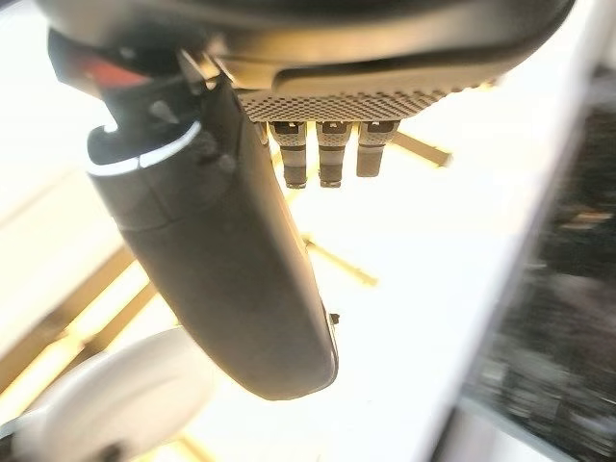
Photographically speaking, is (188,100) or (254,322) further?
(254,322)

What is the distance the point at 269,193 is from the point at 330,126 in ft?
0.240

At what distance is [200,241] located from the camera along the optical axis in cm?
5.5

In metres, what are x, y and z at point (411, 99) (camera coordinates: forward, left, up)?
(0.067, -0.024, 0.032)

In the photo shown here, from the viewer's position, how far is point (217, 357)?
7.5 centimetres

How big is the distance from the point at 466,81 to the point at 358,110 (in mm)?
26

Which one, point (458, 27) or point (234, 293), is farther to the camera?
point (234, 293)

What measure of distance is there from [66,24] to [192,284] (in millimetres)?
46

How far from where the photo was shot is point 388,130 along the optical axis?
4.67 inches

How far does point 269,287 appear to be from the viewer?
2.58 inches

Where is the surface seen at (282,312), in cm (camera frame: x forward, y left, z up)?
(7.1, 0.6, -1.7)

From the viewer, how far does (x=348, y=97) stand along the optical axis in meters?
0.067

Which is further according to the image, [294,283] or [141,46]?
[294,283]

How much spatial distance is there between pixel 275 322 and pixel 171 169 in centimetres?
4.2

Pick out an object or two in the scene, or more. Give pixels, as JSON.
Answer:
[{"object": "plate", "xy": [116, 405]}]

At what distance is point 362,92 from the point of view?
0.209 ft

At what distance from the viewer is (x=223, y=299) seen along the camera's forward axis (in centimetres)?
6.4

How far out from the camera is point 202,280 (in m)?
0.060
